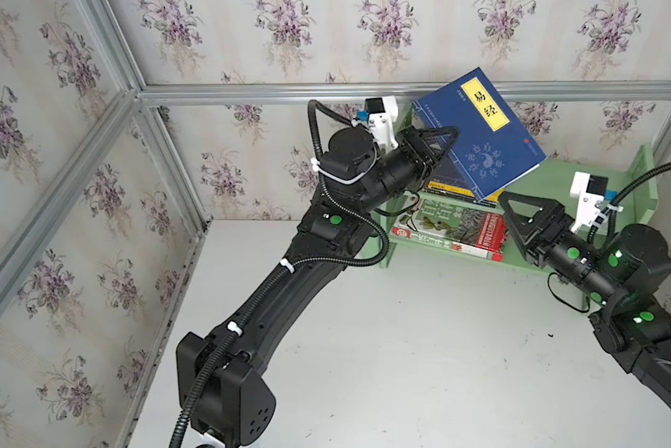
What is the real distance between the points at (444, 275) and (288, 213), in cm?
47.1
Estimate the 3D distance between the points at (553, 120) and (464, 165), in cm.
52.9
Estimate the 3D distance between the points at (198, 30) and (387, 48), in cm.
39.5
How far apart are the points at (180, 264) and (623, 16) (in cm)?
118.0
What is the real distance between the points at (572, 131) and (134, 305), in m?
1.098
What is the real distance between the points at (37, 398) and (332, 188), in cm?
60.0
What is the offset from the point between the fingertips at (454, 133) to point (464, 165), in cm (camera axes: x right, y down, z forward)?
1.4, 5.3, -1.3
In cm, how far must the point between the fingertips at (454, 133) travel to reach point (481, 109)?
6.1
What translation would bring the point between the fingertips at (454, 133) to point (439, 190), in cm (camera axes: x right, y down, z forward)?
-0.6, 5.3, 20.4
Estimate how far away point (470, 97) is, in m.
0.708
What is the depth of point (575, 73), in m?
0.990
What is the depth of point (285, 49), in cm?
96.3
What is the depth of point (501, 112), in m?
0.704
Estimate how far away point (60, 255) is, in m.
0.769
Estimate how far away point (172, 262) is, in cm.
112.3
